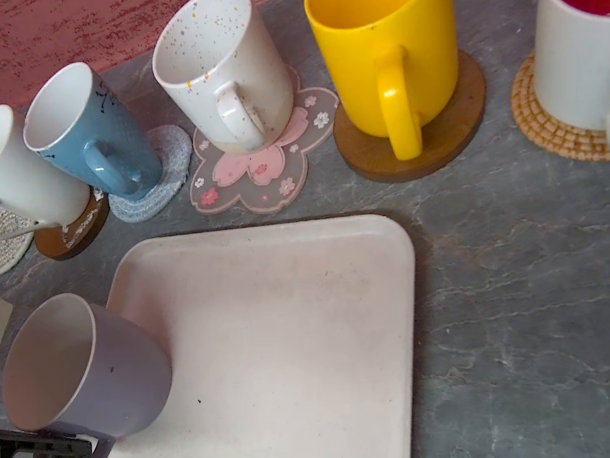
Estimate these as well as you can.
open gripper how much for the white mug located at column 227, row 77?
Approx. 84 mm.

